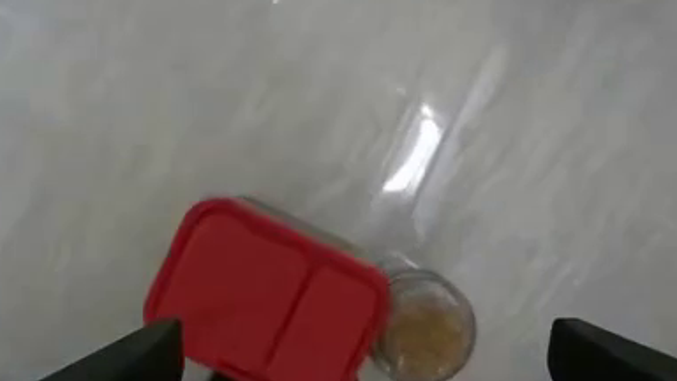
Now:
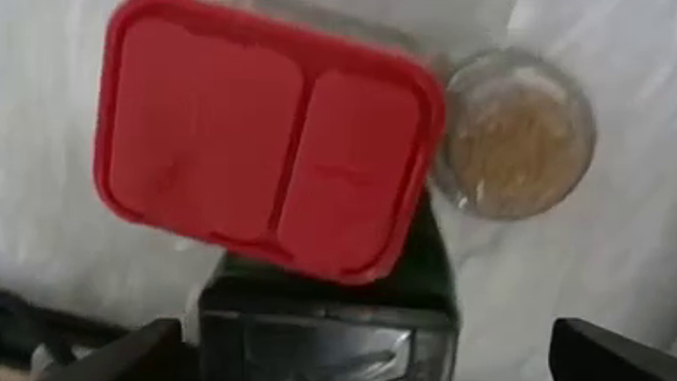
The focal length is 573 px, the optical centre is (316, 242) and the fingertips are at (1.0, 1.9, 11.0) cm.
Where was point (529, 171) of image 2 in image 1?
[432, 352]
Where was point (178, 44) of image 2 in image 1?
[237, 235]
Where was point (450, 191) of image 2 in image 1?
[380, 358]
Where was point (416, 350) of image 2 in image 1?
out of view
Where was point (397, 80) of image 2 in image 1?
[365, 281]
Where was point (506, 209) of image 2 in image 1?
[414, 375]
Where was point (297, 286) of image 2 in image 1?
out of view
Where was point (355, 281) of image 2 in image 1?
out of view
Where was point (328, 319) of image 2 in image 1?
out of view
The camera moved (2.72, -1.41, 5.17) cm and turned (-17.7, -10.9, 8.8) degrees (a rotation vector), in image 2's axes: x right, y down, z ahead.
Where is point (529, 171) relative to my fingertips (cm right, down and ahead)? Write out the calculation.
Same point in image 1: (432, 352)
Lens distortion: small
Without the rotation = (432, 352) rotated by (17.7, 10.9, -8.8) degrees = (553, 146)
Shift in y = 146 - 171 = -25 px
Pixels from centre = 146 - 242 = -96 px
Depth = (focal length × move down - pixels from centre × move ahead) / shift = (573 × (-1.41) - (-96) × 5.17) / (-25) = (-807.93 - (-496.32)) / (-25) = -311.61 / (-25) = 12.5 cm
Right of the camera = (x - centre x) × depth / focal length = (529 - 316) × 12.5 / 573 = 4.6 cm
Down from the camera = (y - centre y) × depth / focal length = (171 - 242) × 12.5 / 573 = -1.5 cm
Offset = (right, down, depth) - fingertips = (4.6, -1.5, 12.5) - (1.0, 1.9, 11.0) = (3.6, -3.4, 1.5) cm
Between the fingers? no
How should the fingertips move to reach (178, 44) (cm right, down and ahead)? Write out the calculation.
Same point in image 1: (237, 235)
Lens distortion: small
Without the rotation = (237, 235) rotated by (17.7, 10.9, -8.8) degrees = (331, 57)
Shift in x = 331 - 178 = 153 px
Pixels from centre = 331 - 316 = 15 px
Depth = (focal length × move right - pixels from centre × move ahead) / shift = (573 × 2.72 - 15 × 5.17) / 153 = (1558.56 - 77.55) / 153 = 1481.01 / 153 = 9.7 cm
Right of the camera = (x - centre x) × depth / focal length = (178 - 316) × 9.7 / 573 = -2.3 cm
Down from the camera = (y - centre y) × depth / focal length = (44 - 242) × 9.7 / 573 = -3.4 cm
Offset = (right, down, depth) - fingertips = (-2.3, -3.4, 9.7) - (1.0, 1.9, 11.0) = (-3.3, -5.3, -1.3) cm
Between the fingers? no
